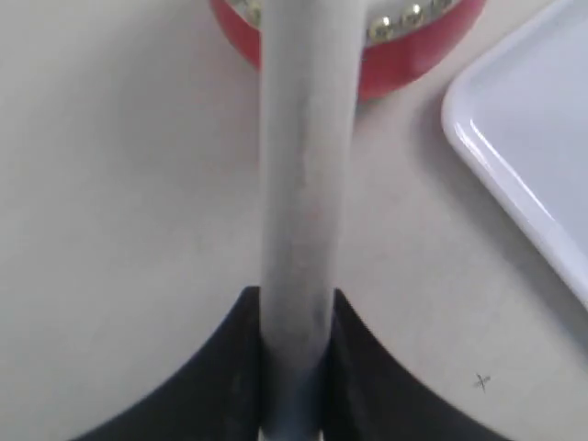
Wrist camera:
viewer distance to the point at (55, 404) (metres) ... 0.277
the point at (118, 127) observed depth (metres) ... 0.283
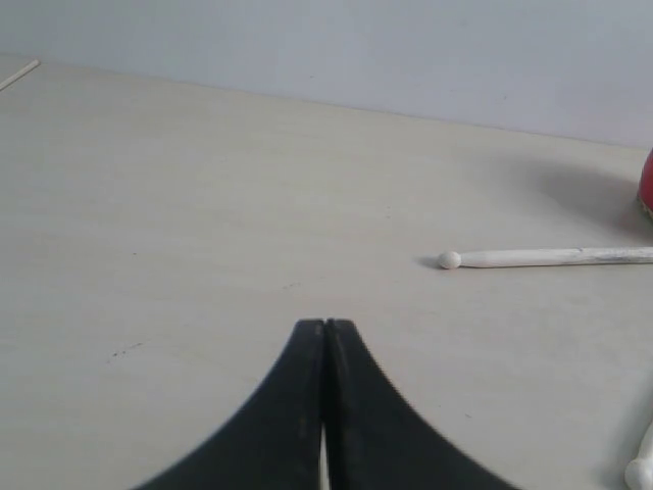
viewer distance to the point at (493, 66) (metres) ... 0.632
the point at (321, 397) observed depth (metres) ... 0.094
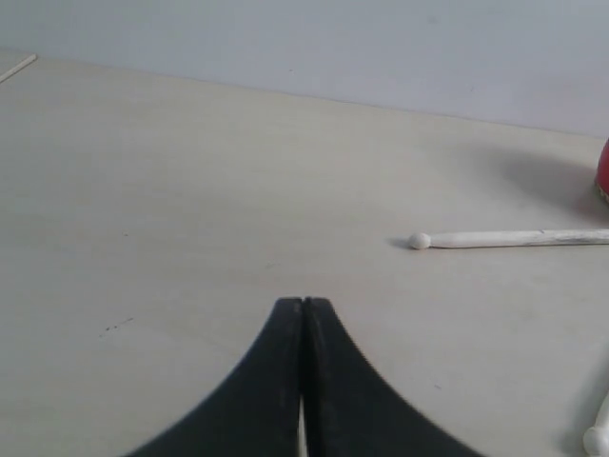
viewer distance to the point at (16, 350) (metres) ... 0.291
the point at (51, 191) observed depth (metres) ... 0.415
